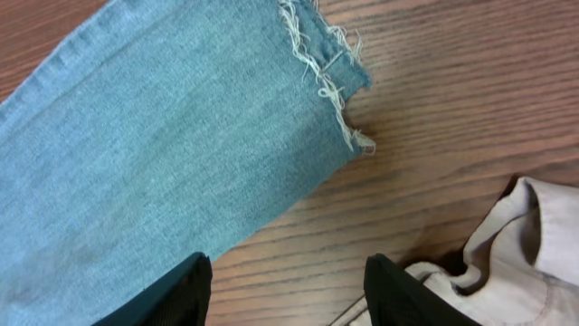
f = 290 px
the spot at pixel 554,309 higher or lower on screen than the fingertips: lower
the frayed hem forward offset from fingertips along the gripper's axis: 10.5 cm
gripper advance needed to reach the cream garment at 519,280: 3.5 cm
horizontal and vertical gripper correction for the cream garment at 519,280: right 11.4 cm, then down 4.1 cm
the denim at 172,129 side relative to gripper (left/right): left
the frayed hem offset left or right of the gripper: right 2.4 cm
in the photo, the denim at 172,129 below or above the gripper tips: above
